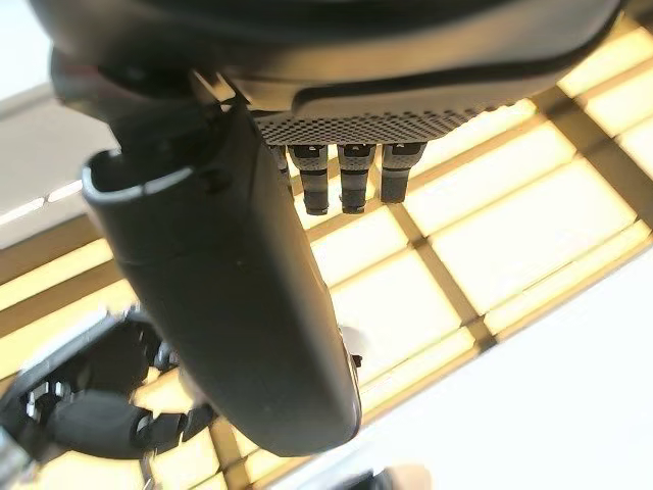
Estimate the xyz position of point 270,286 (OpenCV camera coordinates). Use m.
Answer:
(-0.011, 0.006, 0.061)

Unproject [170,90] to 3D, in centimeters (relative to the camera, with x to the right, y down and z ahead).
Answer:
(-2.2, -2.4, 4.4)

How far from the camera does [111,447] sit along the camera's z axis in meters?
0.20

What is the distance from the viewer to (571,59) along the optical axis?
4.7 centimetres

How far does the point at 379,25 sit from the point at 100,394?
0.28 metres

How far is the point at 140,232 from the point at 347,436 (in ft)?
0.29

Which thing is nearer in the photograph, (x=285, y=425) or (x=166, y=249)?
(x=166, y=249)

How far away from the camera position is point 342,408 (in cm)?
9.3

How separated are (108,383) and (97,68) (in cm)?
26.4

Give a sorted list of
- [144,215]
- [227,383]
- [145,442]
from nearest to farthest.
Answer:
[144,215] → [227,383] → [145,442]

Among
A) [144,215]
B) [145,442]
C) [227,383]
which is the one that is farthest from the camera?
[145,442]

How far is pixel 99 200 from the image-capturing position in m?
0.05

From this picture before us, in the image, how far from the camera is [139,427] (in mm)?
204

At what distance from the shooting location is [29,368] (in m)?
0.21

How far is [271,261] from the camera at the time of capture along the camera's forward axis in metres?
0.06

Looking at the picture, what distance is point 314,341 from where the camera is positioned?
7.4 cm

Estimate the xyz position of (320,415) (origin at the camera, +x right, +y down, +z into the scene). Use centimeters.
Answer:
(-0.1, 4.6, 9.0)

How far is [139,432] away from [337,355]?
191 millimetres

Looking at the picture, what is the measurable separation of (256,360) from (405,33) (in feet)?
0.22

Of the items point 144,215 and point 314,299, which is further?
point 314,299

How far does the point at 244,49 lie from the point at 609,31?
54 mm

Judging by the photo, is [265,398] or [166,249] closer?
[166,249]

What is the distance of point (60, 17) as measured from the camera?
0.121ft
